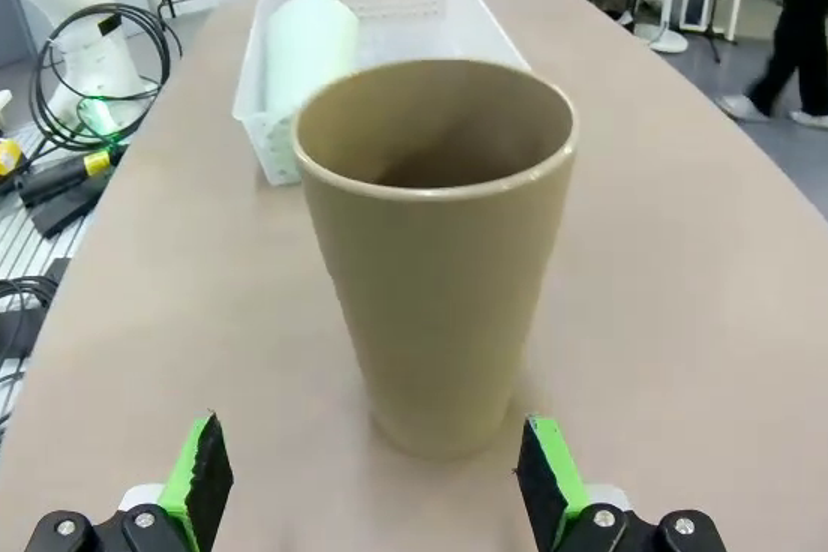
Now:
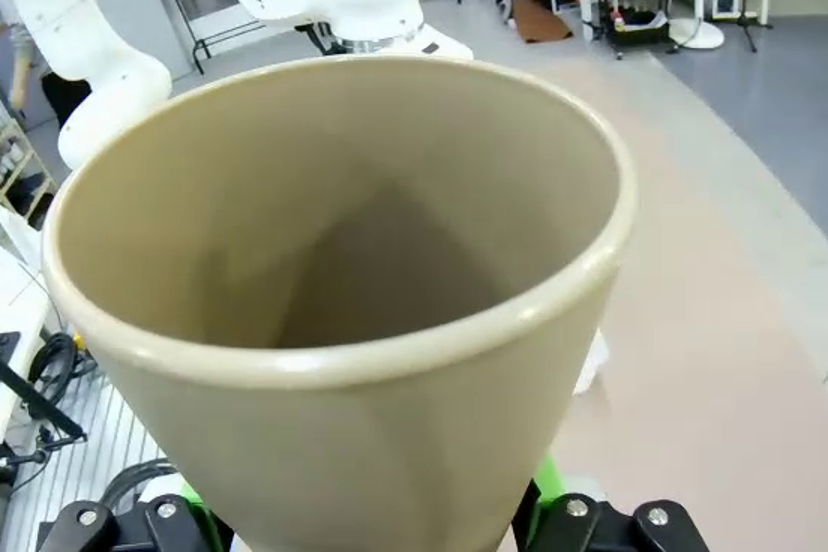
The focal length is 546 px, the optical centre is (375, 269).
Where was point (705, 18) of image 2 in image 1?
[671, 26]
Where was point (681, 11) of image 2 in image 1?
[648, 18]
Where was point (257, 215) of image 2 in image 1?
out of view
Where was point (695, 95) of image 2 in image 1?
hidden
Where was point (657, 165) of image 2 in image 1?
[601, 25]
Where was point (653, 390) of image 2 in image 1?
[593, 165]
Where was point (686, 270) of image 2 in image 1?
[629, 88]
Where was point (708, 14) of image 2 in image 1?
[675, 23]
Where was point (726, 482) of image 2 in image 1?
[697, 256]
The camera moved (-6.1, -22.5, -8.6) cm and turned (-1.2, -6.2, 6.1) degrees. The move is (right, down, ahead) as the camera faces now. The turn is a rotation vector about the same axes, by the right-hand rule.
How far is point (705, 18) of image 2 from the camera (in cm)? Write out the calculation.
Match in image 1: (671, 26)
Lens distortion: too large to triangulate
Depth ≈ 265.6 cm
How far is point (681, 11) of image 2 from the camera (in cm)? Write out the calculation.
Match in image 1: (648, 18)
Lens distortion: too large to triangulate
Depth ≈ 269.4 cm
